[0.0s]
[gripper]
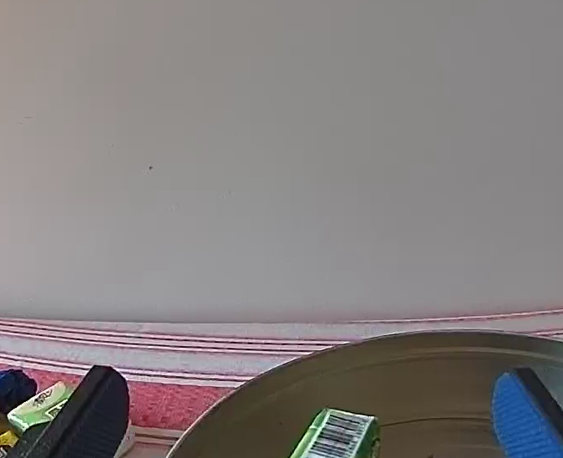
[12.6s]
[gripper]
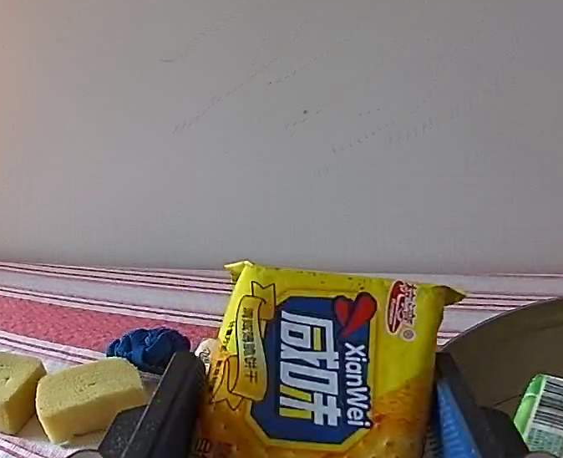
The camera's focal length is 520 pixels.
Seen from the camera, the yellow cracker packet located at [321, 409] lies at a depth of 106 mm.
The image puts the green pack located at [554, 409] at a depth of 143 mm.
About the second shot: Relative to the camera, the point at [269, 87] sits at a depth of 397 mm.
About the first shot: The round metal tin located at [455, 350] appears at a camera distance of 269 mm.
